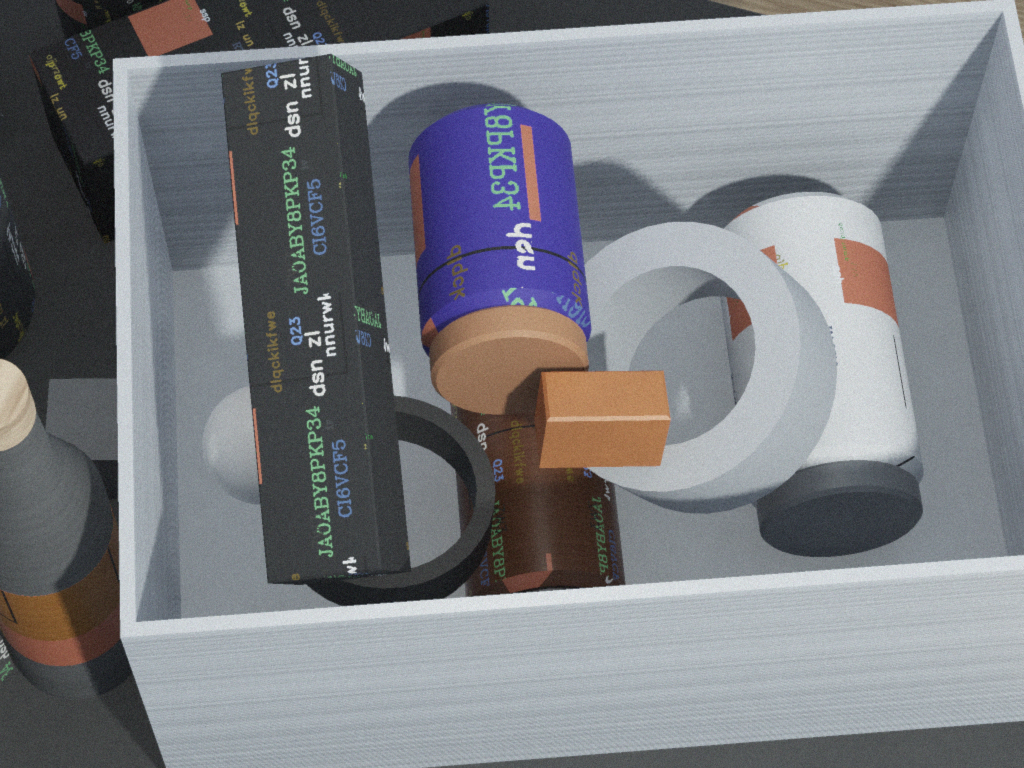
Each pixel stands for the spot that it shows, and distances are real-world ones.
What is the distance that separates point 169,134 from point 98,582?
205mm

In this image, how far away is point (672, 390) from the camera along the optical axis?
1.191 m

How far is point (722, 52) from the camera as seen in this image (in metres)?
1.097

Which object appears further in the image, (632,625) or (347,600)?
(347,600)

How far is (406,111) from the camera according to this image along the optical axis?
111.7 centimetres

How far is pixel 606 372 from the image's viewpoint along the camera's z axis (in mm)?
1027

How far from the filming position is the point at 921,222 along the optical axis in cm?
123.3

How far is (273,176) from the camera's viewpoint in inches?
39.41

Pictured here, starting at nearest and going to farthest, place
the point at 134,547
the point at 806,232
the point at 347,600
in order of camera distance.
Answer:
the point at 134,547, the point at 347,600, the point at 806,232

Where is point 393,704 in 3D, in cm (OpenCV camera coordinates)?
(-4.8, 12.9, 103.9)

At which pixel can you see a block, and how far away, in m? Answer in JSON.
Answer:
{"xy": [601, 419], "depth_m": 1.014}

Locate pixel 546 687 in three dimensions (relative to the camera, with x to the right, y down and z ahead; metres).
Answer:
(0.014, 0.122, 1.036)

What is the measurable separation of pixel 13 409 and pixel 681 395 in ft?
1.203

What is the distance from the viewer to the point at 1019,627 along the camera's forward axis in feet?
3.348

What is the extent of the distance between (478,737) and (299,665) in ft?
0.387

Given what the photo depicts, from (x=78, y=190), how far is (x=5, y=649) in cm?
24.7

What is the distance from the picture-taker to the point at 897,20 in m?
1.087

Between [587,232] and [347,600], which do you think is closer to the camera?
[347,600]

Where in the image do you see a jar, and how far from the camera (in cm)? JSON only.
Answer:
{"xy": [872, 395], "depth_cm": 110.7}
